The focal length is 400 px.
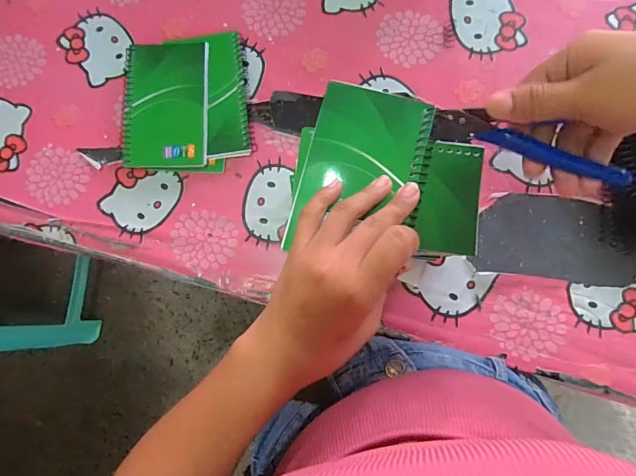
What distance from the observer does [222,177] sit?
40.2cm

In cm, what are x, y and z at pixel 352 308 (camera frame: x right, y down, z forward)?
(1.9, 3.9, 22.6)

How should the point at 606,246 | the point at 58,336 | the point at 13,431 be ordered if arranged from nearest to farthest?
the point at 606,246
the point at 58,336
the point at 13,431

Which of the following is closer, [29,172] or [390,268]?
[390,268]

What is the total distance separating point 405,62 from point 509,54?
0.354 ft

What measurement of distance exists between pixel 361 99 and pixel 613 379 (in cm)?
33.7

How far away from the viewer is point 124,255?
1.293 ft

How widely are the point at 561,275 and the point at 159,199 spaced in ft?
1.308

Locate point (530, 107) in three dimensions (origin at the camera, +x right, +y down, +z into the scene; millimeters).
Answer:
(126, -79, 244)

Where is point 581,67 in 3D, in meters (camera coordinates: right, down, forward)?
(0.148, -0.096, 0.230)

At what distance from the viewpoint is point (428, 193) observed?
0.941ft

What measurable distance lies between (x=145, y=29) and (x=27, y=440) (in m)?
1.392

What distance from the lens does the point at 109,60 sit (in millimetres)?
420

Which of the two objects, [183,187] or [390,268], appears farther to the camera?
[183,187]

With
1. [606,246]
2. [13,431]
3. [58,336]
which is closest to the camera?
[606,246]

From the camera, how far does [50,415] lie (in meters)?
1.258

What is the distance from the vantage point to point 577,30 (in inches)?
16.33

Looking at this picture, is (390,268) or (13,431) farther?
(13,431)

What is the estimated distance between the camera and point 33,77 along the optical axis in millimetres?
419

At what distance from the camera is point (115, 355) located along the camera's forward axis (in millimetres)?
1238

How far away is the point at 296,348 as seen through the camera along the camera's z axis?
0.238m

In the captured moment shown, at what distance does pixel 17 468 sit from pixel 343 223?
5.047 feet

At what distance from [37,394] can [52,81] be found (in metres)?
1.205
